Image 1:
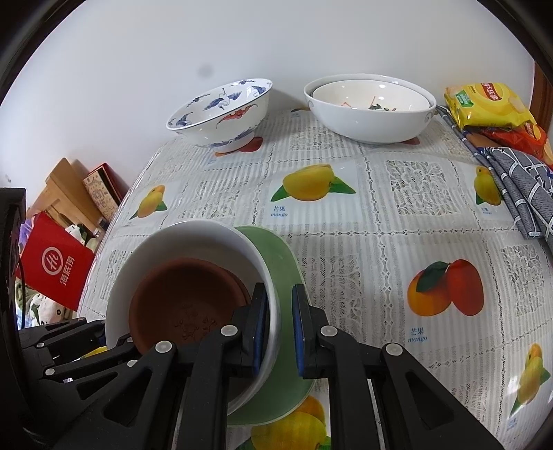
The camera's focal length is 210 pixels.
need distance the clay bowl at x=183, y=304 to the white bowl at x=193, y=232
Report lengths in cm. 4.8 centimeters
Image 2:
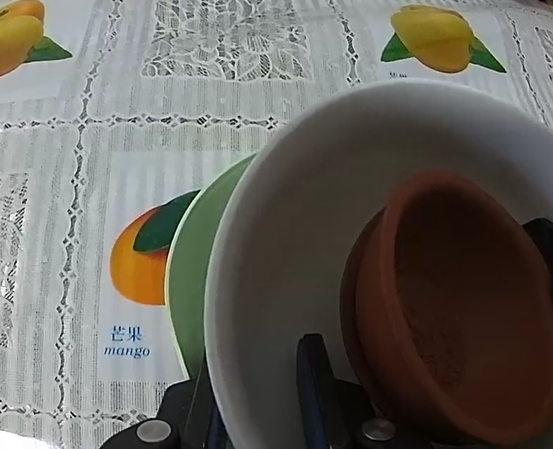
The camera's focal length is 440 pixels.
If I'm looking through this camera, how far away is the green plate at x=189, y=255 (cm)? 11.2 centimeters
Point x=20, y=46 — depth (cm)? 19.3 centimeters
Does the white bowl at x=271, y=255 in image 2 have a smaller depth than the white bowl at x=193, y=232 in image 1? yep
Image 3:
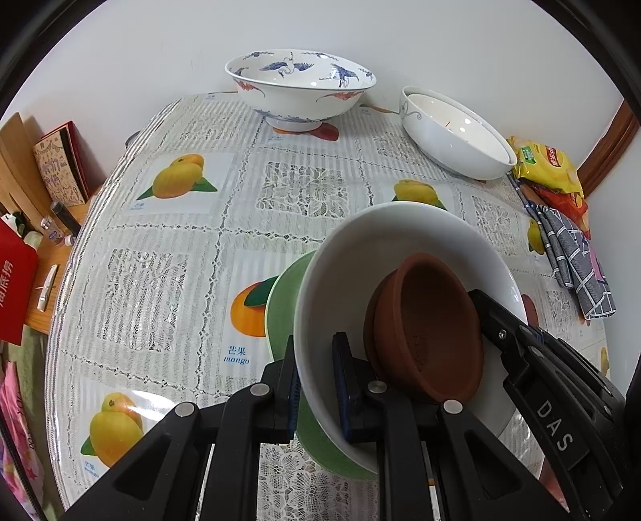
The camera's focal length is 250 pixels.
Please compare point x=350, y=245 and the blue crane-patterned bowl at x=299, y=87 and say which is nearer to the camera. point x=350, y=245
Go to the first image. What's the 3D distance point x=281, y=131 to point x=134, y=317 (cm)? 32.2 centimeters
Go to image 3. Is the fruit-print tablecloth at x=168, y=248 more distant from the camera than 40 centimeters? nope
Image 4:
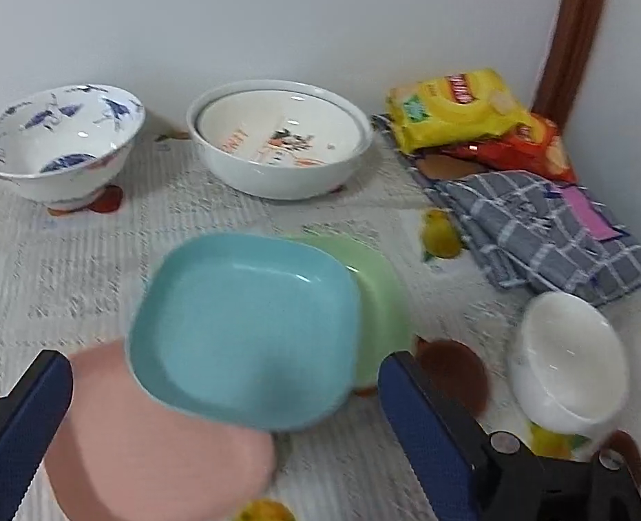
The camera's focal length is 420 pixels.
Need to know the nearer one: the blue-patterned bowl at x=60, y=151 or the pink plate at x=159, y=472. the pink plate
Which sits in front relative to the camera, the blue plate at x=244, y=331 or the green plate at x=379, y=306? the blue plate
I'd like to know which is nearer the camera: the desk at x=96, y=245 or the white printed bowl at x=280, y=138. the desk
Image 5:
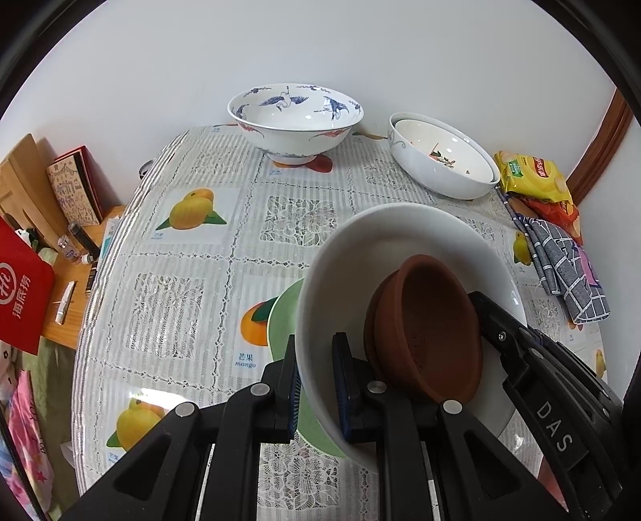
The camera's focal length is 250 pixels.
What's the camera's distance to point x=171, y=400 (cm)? 16.0 centimeters
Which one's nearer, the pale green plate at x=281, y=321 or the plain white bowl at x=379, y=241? the plain white bowl
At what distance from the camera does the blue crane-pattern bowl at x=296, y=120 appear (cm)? 33.3 centimeters
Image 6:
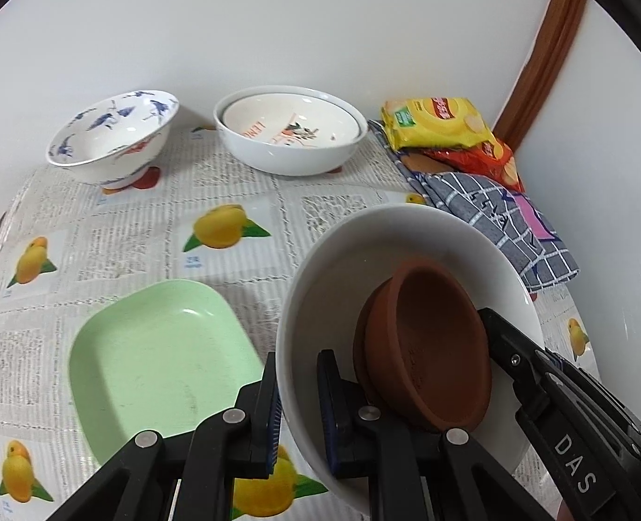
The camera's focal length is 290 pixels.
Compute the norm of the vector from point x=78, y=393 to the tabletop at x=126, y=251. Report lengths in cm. 15.4 centimeters
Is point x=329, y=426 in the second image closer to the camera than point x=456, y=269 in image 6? yep
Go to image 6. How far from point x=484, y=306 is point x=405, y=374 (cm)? 7.8 centimeters
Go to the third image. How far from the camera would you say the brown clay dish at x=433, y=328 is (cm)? 11.8 centimeters
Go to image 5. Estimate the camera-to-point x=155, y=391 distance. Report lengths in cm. 16.0 centimeters
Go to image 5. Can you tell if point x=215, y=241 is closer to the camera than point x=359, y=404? nope
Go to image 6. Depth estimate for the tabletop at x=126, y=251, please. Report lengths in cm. 24.3 centimeters
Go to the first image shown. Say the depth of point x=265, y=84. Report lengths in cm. 28.1 centimeters
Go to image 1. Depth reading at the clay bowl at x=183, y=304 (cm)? 12.3 centimeters
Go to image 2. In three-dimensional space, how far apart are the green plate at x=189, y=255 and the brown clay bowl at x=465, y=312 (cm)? 8.0 centimeters
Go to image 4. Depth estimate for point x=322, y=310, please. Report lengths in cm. 29.0 centimeters
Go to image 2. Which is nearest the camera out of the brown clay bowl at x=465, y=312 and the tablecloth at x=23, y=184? the brown clay bowl
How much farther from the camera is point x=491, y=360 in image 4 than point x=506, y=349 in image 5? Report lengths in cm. 25.7 centimeters
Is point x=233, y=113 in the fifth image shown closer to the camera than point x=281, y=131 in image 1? yep
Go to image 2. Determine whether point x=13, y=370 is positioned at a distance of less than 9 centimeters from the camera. nope
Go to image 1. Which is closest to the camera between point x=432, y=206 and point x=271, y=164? point x=432, y=206
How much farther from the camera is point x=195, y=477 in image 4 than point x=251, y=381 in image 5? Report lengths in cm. 5.6 centimeters
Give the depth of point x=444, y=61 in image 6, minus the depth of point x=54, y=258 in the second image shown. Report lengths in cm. 25.0 centimeters
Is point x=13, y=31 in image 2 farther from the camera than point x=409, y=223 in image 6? yep
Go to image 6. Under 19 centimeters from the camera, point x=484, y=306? yep
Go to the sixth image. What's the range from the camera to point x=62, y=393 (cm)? 15.0 centimeters
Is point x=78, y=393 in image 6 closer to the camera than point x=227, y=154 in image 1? yep
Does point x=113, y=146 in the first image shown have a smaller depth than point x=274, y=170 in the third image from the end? nope
